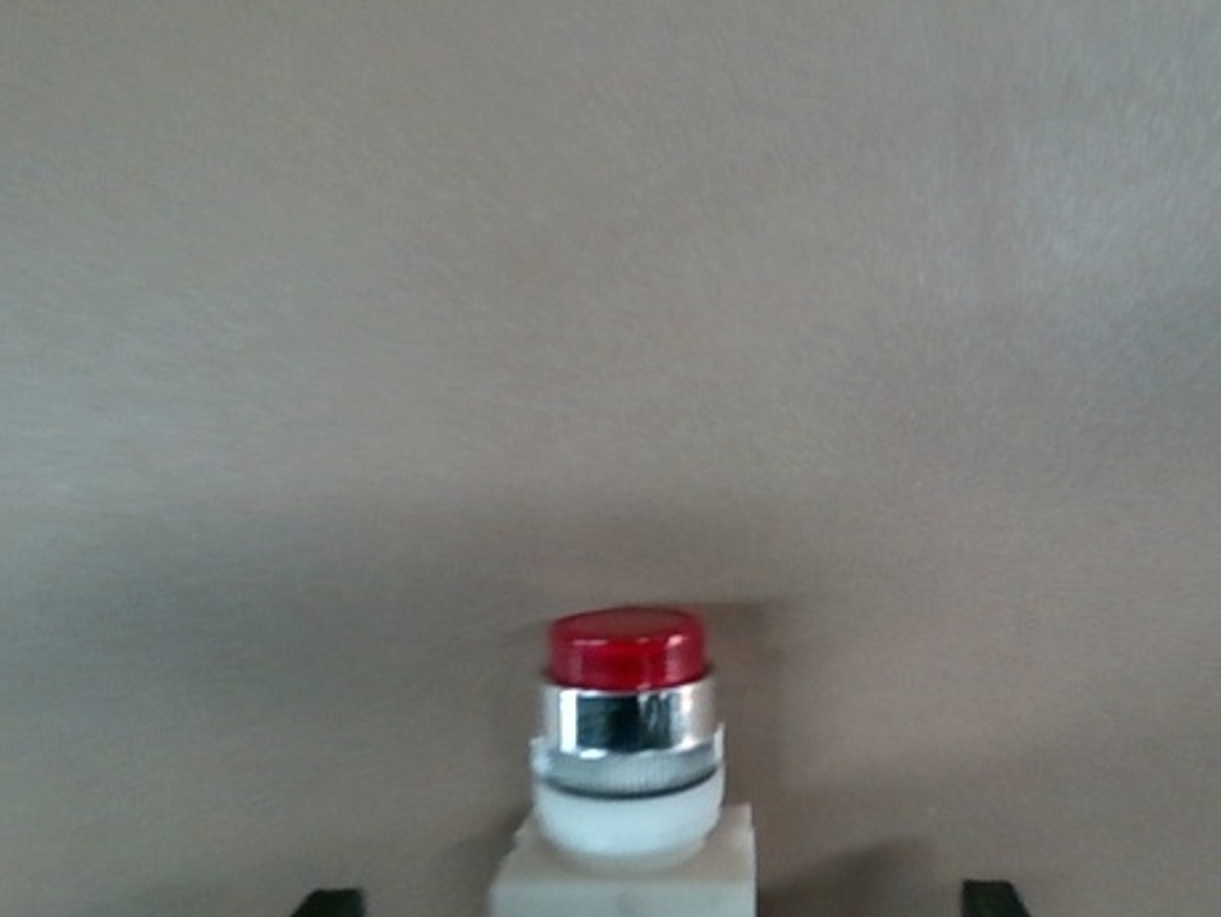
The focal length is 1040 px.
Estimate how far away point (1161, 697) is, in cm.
16.7
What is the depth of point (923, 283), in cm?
15.9
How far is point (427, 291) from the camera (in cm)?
15.9
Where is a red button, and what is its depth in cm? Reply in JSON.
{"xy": [622, 649], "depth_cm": 14.3}
